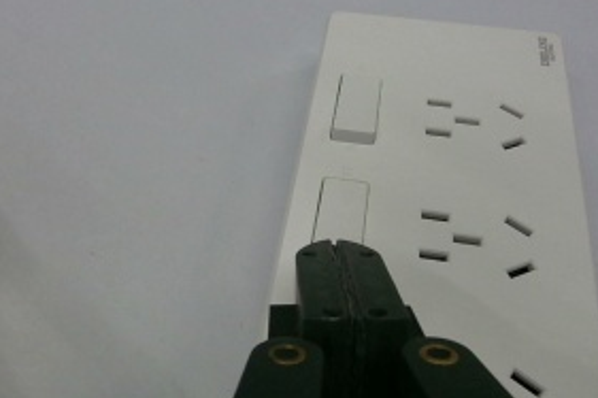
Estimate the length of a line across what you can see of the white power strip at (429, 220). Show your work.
True size ≈ 8.4 cm
Edges: (290, 207), (588, 236)
Size in pixels = √((588 - 290)² + (236 - 207)²) = 299 px
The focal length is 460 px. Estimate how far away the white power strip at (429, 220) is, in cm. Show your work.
Distance = focal length × true size / size in pixels = 460 × 8.4 / 299 = 12.9 cm
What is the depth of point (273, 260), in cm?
15.2
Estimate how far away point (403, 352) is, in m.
0.071
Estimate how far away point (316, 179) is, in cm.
13.8
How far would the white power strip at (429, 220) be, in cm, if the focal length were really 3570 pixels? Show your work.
Distance = focal length × true size / size in pixels = 3570 × 8.4 / 299 = 100.3 cm
